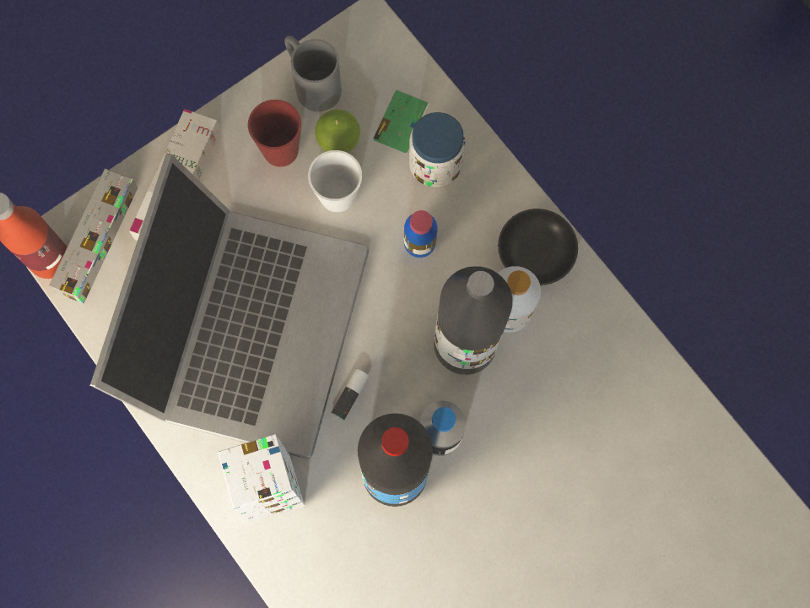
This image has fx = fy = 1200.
Input: camera to the bowl @ column 539, row 244 distance pls
Measure in m.
Output: About 1.71m.
Input: How far away from the viewer does the laptop @ column 229, row 318 sit (m)?
Output: 1.67m or so.
Input: Need the closer of the spot at column 6, row 323 and the spot at column 611, row 524 to the camera.
Output: The spot at column 611, row 524, it seems.
Input: hey which is further back, the mug @ column 315, row 67 or the bottle @ column 472, row 319
Output: The mug is the more distant one.
Input: Please tell me the depth of the spot at column 20, row 447 as seen from the camera. Measure in m.
Output: Maybe 2.55m.
Input: Find the depth of the spot at column 447, row 9. Measure in m.
Output: Close to 2.82m.
Input: How far is the spot at column 757, row 282 from me, looking through this camera (m)?
Output: It's about 2.66m away.
Input: Give me the range from the camera to the spot at column 42, row 336. Measure in m.
Output: Close to 2.61m.
